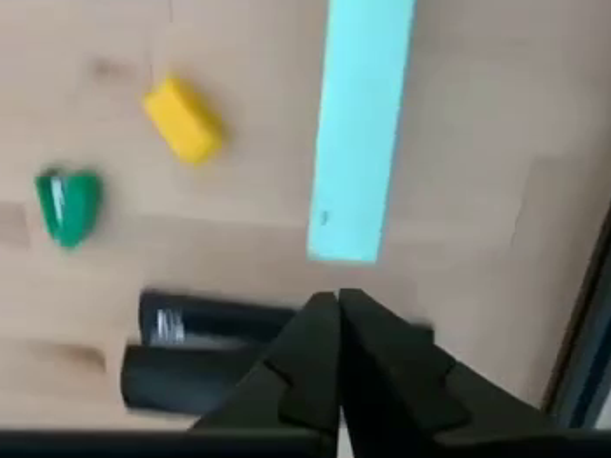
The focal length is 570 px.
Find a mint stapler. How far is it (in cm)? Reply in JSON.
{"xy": [362, 95], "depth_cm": 19.5}
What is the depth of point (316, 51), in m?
0.234
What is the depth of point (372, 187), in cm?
20.4
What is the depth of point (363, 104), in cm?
19.6
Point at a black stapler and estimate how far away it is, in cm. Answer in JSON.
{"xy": [201, 355], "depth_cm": 27.4}
